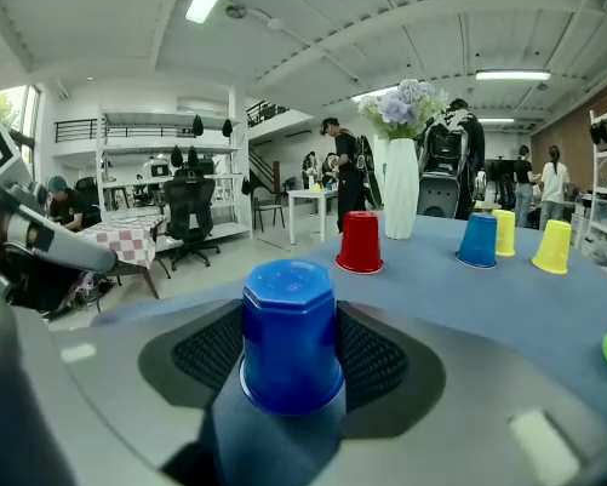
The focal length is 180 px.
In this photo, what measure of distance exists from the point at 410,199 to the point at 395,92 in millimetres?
213

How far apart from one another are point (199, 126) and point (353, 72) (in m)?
2.803

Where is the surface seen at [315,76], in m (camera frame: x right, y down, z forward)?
(0.277, -3.068, 2.583)

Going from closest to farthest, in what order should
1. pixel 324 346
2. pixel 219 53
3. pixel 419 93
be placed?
pixel 324 346 < pixel 419 93 < pixel 219 53

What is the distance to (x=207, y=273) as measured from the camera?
1.815 m

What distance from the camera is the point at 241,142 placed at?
2593 millimetres

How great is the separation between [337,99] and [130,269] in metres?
4.998

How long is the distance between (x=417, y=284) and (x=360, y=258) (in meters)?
0.082

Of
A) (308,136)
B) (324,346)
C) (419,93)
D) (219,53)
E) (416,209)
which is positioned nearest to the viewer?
(324,346)

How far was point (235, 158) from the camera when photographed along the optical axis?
8.920 feet

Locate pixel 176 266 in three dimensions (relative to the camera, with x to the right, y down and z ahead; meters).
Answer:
(-1.489, 0.318, 1.906)

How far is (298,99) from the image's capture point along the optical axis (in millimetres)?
3515

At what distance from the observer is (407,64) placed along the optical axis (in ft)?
6.464

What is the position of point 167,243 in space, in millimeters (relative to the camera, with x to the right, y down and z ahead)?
(-1762, 55, 2056)

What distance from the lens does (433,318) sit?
6.29 inches

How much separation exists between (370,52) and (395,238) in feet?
10.664

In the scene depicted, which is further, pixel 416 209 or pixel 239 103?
pixel 239 103

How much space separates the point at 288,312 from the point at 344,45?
3.011 m

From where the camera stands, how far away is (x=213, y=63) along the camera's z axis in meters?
1.848

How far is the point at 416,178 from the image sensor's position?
0.326m

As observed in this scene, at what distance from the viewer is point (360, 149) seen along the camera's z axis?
1859 mm

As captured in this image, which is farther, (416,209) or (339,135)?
(339,135)

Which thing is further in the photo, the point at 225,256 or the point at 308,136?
the point at 308,136
